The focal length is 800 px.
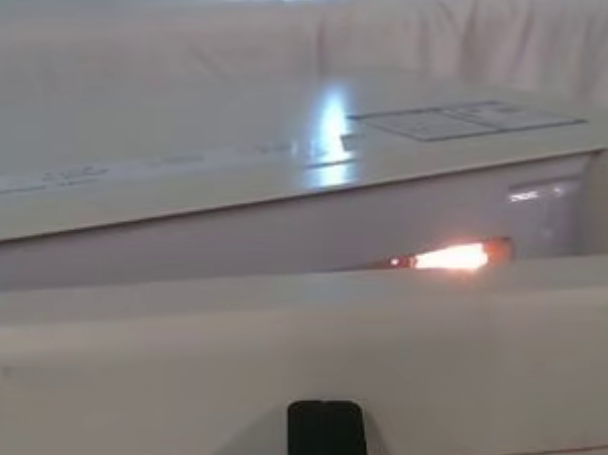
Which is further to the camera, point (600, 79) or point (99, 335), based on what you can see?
point (600, 79)

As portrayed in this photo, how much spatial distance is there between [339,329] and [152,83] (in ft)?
1.298

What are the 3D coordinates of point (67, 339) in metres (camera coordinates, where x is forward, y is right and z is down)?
(0.173, -0.051, 0.024)

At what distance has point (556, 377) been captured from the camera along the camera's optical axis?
186 millimetres

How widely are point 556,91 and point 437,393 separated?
23.04 inches

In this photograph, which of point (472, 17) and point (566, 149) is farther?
point (472, 17)

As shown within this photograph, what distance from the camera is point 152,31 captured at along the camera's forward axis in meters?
0.536

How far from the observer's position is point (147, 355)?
175 mm

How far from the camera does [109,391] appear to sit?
17.6cm

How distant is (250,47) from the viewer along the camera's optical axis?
0.570m

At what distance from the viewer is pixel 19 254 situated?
0.226 meters

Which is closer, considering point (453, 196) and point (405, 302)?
point (405, 302)

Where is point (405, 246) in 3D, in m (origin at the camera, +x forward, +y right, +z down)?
(0.285, 0.036, 0.006)

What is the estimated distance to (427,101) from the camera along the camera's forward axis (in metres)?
0.424

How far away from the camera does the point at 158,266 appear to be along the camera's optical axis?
24.4 centimetres

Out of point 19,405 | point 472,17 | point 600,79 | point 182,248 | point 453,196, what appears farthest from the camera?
point 600,79

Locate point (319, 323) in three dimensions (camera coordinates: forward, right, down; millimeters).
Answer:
(178, 3, 21)

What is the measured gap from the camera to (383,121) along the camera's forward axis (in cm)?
37.5

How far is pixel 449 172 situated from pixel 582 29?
49.5 centimetres

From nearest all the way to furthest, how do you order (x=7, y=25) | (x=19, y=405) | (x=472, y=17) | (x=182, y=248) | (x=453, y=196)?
(x=19, y=405) < (x=182, y=248) < (x=453, y=196) < (x=7, y=25) < (x=472, y=17)

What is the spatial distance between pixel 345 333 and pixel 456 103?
10.27 inches

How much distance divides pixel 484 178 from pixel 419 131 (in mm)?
57

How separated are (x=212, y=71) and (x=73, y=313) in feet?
1.330
